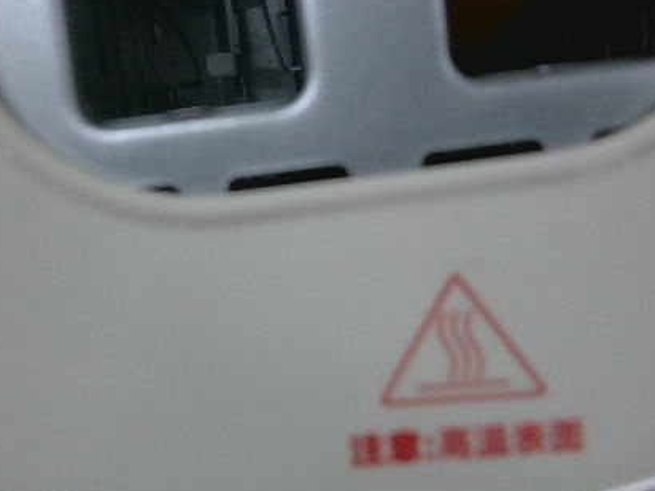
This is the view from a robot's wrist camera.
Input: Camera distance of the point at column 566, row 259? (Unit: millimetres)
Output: 81 mm
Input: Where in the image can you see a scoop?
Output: not found
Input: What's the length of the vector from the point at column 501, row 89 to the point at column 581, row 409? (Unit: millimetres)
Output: 37 mm
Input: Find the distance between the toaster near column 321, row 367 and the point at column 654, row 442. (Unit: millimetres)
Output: 38 mm
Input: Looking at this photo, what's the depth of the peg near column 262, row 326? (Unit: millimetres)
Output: no peg visible
